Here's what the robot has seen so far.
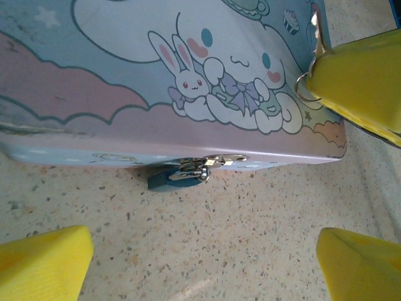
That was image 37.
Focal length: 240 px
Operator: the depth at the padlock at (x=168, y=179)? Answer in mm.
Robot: Approximately 130 mm.
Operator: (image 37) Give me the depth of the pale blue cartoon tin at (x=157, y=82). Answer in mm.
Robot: Approximately 81 mm.
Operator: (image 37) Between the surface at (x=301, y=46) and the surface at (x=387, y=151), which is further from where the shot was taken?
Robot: The surface at (x=387, y=151).
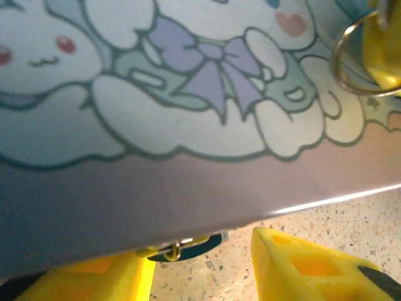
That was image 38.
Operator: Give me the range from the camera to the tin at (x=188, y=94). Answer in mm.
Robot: Approximately 36 mm.
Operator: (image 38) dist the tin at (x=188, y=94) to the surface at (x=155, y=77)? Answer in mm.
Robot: Approximately 5 mm.
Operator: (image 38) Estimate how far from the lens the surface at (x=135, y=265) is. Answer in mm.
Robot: Approximately 66 mm.
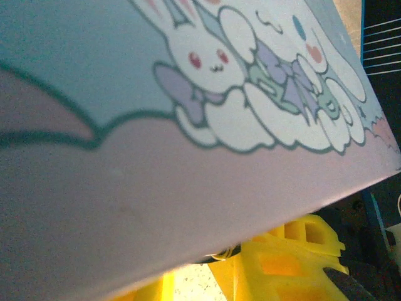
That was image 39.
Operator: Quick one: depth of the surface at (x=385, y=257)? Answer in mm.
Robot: Approximately 125 mm.
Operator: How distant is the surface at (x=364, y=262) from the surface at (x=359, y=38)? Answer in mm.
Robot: Approximately 568 mm.
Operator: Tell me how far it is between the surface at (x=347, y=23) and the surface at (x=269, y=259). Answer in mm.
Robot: Approximately 539 mm.
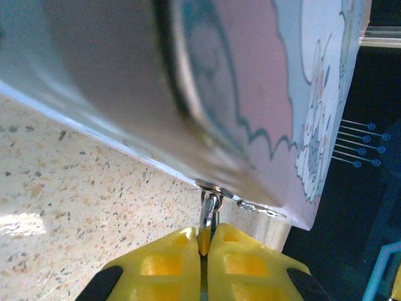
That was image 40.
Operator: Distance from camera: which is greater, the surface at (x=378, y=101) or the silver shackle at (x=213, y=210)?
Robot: The surface at (x=378, y=101).
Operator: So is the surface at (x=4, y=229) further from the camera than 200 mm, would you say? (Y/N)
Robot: N.
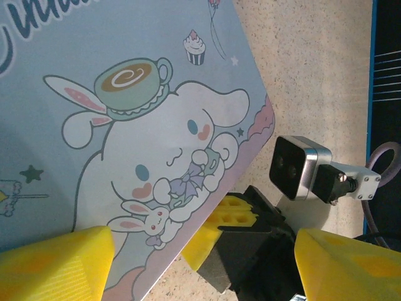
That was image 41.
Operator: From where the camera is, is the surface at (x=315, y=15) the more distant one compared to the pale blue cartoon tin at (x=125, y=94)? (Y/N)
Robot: Y.
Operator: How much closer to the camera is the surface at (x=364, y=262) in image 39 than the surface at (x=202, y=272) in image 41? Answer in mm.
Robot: 39 mm.
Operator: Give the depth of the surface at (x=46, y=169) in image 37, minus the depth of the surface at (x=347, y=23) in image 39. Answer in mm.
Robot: -334 mm.
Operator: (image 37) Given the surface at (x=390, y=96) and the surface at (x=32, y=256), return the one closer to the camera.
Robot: The surface at (x=32, y=256).
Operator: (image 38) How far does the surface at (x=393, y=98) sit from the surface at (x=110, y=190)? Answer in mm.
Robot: Approximately 76 mm.
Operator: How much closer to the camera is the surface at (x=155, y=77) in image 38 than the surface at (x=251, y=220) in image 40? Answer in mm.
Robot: 308 mm.
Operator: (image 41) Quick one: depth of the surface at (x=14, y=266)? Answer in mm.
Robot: Approximately 63 mm.
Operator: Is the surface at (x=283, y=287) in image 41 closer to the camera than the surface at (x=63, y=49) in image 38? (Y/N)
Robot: N.
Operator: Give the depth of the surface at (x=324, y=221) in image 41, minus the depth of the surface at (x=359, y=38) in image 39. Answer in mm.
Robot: -353 mm.
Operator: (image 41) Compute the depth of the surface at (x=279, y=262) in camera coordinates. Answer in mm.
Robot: Approximately 170 mm.
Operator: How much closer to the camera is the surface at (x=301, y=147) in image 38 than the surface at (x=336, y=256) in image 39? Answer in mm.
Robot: 73 mm.
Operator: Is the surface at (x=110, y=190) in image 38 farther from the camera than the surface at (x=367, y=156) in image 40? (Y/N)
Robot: N.
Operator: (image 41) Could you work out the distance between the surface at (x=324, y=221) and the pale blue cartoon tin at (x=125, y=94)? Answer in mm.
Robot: Approximately 160 mm.
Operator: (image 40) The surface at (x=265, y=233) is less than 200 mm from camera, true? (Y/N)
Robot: N.
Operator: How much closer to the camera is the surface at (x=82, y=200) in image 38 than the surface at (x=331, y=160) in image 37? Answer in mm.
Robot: 112 mm.
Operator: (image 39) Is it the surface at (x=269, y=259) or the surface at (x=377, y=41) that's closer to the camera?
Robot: The surface at (x=269, y=259).
